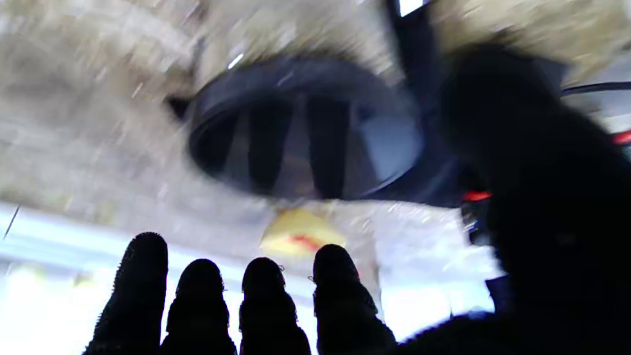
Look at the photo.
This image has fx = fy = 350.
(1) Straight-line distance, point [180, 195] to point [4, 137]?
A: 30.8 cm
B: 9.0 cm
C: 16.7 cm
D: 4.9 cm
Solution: C: 16.7 cm
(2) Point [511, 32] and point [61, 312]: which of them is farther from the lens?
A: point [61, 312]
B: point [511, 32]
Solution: A: point [61, 312]
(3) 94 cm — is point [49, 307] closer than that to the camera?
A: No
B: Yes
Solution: B: Yes
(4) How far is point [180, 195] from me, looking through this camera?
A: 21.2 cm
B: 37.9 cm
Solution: B: 37.9 cm
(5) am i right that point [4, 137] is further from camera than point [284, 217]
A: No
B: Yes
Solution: A: No
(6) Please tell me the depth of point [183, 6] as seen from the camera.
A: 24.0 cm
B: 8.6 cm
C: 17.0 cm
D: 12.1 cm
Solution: C: 17.0 cm
